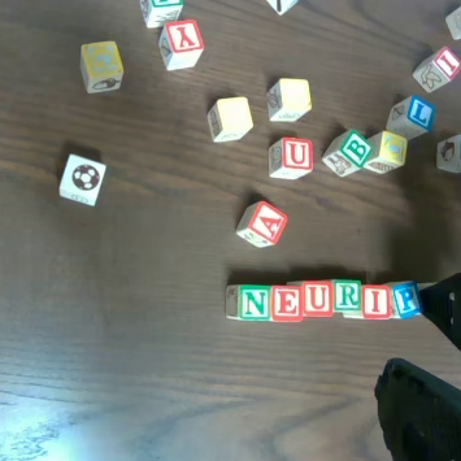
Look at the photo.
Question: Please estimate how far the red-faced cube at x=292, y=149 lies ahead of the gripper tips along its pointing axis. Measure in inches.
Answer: I'd say 12.3 in.

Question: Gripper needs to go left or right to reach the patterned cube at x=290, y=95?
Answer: right

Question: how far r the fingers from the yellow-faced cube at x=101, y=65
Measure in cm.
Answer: Around 32.0 cm, I'd say.

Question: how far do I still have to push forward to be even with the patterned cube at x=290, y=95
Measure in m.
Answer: Roughly 0.341 m.

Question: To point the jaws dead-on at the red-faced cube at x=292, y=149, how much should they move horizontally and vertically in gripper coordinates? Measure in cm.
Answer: Move 10.7 cm right and 2.8 cm down.

